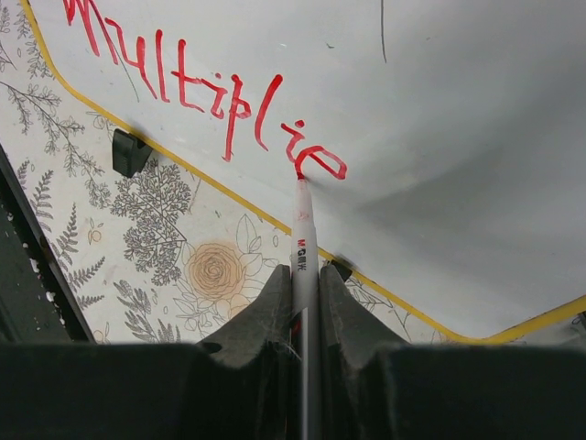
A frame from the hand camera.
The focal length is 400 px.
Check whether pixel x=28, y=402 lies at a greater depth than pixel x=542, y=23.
No
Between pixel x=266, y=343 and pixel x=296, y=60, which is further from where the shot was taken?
Pixel x=296, y=60
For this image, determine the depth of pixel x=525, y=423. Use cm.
2.8 cm
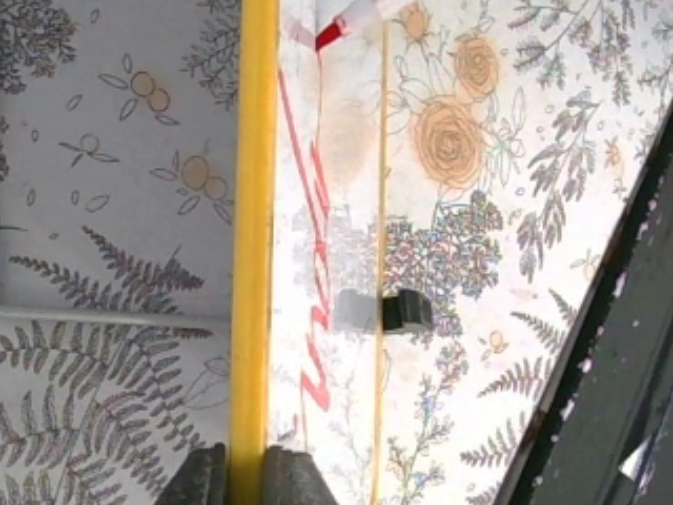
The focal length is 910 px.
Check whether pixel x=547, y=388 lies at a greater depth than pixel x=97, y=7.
Yes
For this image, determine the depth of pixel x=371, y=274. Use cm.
37.9 cm
